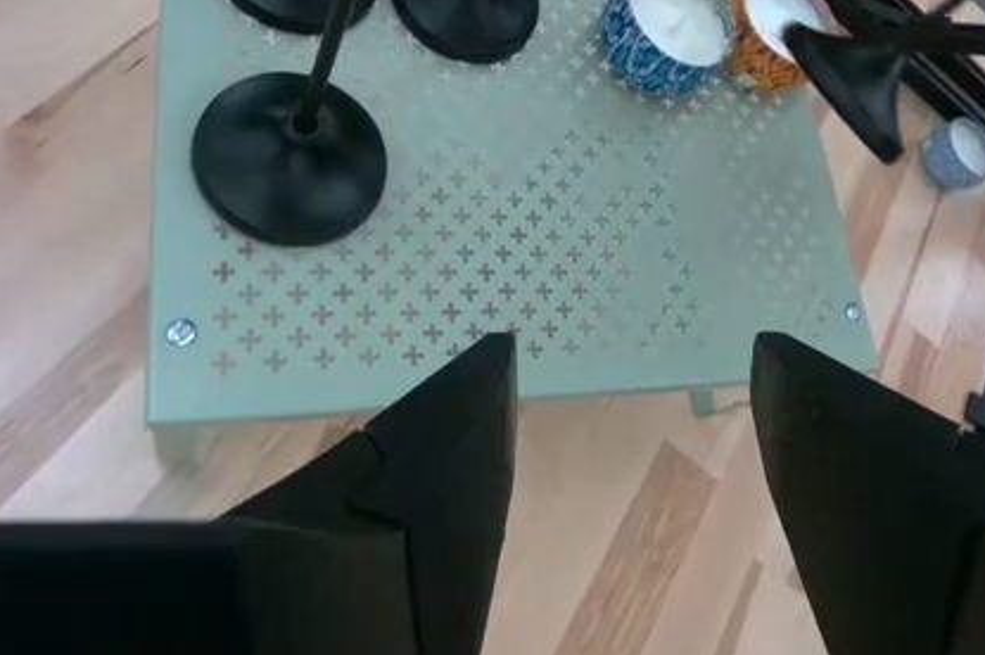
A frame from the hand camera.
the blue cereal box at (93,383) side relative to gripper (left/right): no blue cereal box in this image
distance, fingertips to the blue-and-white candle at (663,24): 28.0 cm
